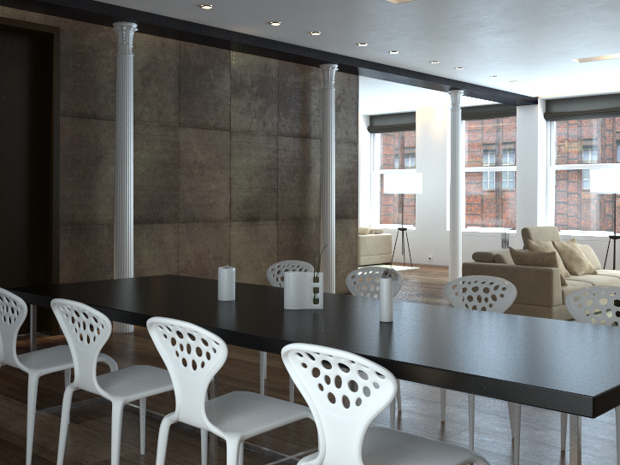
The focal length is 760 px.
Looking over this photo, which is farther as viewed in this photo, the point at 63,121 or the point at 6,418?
the point at 63,121

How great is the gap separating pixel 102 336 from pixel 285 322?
760mm

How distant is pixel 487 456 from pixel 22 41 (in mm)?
5387

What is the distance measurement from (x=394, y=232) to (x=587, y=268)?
6389 millimetres

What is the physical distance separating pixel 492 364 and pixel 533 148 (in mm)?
11276

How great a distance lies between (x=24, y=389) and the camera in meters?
4.97

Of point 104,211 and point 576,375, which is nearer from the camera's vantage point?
point 576,375

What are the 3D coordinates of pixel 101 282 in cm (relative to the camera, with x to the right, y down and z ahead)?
(-129, 31, 469)

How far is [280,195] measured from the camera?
29.5 feet

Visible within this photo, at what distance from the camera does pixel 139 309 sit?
3563mm

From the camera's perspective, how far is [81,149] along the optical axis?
7.00m

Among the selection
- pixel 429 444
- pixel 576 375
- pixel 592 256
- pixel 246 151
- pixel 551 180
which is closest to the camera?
pixel 576 375

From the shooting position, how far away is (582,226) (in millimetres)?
12911

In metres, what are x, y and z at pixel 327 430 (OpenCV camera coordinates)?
(0.05, 0.59, 2.32)

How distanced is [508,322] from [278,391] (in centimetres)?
211

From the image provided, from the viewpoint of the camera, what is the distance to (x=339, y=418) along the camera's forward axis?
7.49 ft

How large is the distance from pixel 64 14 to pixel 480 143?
30.4 feet

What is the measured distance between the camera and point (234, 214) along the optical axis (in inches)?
333

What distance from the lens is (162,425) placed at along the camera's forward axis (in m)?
2.89

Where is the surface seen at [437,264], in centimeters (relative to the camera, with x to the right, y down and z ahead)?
(241, 60, 1446)

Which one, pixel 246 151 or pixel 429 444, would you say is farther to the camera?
pixel 246 151

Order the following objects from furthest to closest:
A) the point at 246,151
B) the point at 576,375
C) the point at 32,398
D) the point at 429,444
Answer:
the point at 246,151, the point at 32,398, the point at 429,444, the point at 576,375

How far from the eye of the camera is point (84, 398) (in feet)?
15.6
